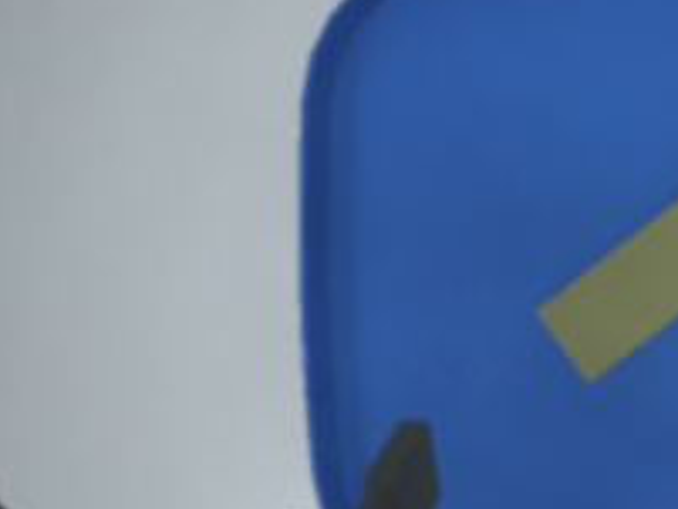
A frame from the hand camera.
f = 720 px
Need depth of the block near <669, 264> from the camera.
about 7.5 in

Need depth of point <521, 99> from the camera.
about 9.2 in

Need depth of point <413, 1> from the camera.
about 10.2 in

